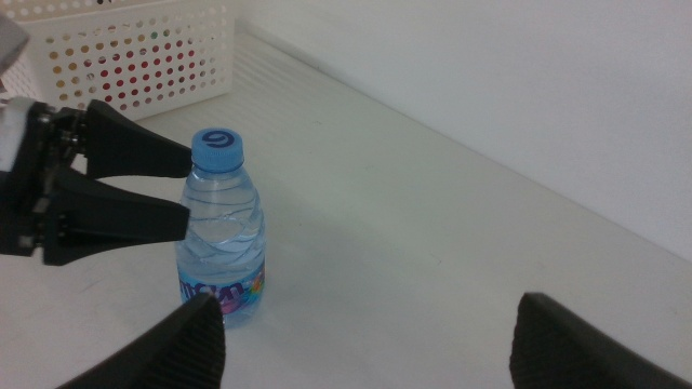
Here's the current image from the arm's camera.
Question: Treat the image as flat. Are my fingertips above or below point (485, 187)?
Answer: Below

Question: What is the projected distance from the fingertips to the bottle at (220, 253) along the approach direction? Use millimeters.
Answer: 189 mm

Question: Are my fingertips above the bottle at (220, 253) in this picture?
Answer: No

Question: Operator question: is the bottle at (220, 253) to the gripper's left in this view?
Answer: Yes

